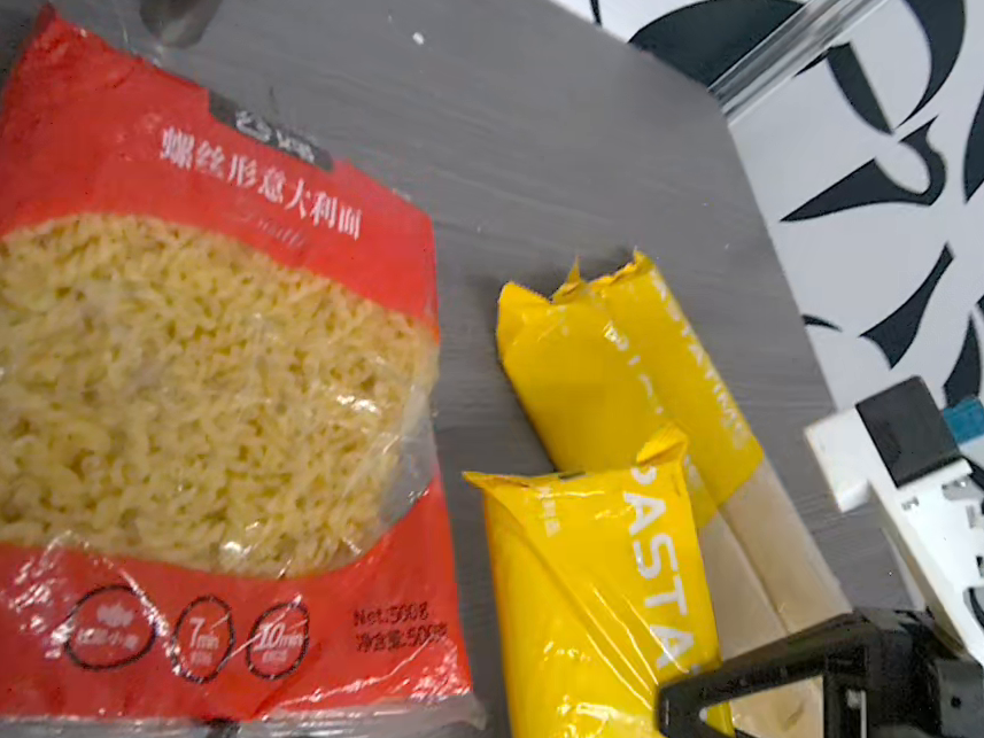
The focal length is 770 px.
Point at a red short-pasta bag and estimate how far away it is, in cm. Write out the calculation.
Pixel: (165, 541)
Endpoints: (86, 33), (112, 720)
Size in the image = sqrt((112 - 86)**2 + (720 - 33)**2) = 687 px
Real size ~ 21.0 cm
Distance = focal length * real size / size in the image = 770 * 21.0 / 687 = 23.5 cm
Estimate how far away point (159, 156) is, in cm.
26.0
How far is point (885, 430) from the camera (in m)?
0.259
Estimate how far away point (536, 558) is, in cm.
28.1
